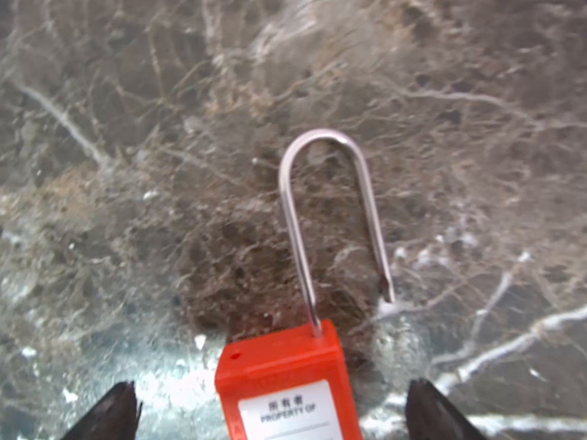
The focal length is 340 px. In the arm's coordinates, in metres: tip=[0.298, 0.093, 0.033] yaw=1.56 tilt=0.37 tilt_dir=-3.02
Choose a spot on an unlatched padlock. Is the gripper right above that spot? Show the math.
Unlatched padlock: at (294, 432)
Where the gripper would land: (266, 391)
Gap right in the picture ≈ 0.008 m
Gap up in the picture ≈ -0.012 m
Picture right, in the arm's axes = (cos(yaw), sin(yaw)) = (cos(1.56), sin(1.56)) = (0.011, 1.000)
Picture up, in the arm's axes = (-sin(yaw), cos(yaw)) = (-1.000, 0.011)
Move = gap right * picture right + gap up * picture up = 0.008 * (0.011, 1.000) + (-0.012) * (-1.000, 0.011) = (0.012, 0.008) m
Goal = tip + move = (0.298, 0.093) + (0.012, 0.008) = (0.310, 0.101) m
Distance to move = sqrt(0.012^2 + 0.008^2) = 0.014 m
Lined up (within 0.02 m)? 0.014 < 0.02, so yes
